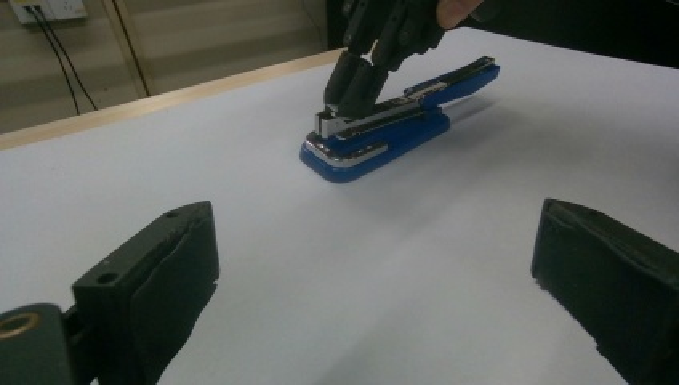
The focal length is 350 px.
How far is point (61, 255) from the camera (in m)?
0.200
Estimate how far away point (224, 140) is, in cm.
30.2
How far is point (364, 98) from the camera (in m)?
0.242
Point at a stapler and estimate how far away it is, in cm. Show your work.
Position in the image: (365, 132)
Edges: (304, 162), (435, 23)
Size in the image = sqrt((435 - 304)^2 + (162 - 23)^2) = 191 px
Real size: about 13.1 cm
Distance = focal length * real size / size in the image = 350 * 13.1 / 191 = 24.0 cm
